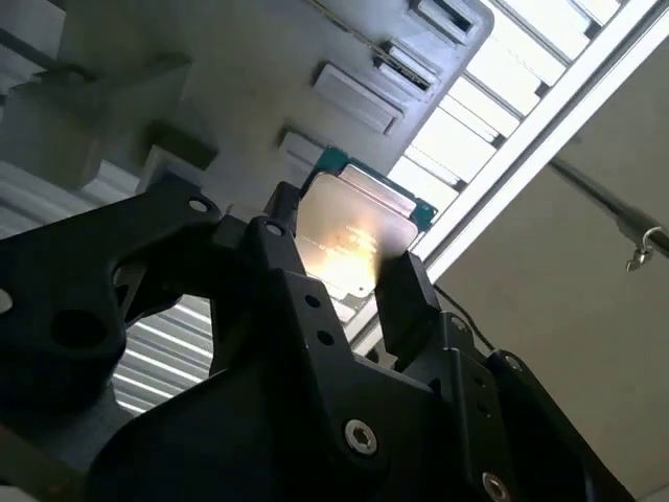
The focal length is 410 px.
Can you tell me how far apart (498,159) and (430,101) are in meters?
0.069

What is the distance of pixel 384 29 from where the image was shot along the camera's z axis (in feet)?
0.796

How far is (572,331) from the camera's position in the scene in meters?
1.424

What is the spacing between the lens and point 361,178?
5.29 inches

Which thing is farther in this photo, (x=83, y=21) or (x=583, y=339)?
(x=583, y=339)

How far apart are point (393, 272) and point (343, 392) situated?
88mm

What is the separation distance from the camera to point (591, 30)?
0.250 meters

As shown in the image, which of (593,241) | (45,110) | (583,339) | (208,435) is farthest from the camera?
(583,339)

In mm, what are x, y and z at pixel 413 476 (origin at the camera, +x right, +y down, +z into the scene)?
(13, 37, 67)

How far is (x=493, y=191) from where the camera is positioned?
0.305 m

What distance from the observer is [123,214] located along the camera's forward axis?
3.44 inches

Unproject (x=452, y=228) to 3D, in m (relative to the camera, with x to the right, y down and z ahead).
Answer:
(0.092, -0.017, 0.322)

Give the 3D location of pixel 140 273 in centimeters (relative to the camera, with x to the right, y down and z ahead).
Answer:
(-4.1, 0.5, 8.8)

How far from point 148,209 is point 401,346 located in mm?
83

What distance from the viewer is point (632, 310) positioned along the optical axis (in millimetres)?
1365

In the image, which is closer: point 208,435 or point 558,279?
point 208,435

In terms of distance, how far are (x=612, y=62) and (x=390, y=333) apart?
0.818 ft

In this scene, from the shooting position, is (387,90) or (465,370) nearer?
(465,370)

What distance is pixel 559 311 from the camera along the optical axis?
137.8 cm

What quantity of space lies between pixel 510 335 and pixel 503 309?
0.126 meters

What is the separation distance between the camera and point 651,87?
1068 mm

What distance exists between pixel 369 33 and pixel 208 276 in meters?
0.203

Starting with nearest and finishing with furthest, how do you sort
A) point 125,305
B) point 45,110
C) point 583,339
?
point 125,305, point 45,110, point 583,339
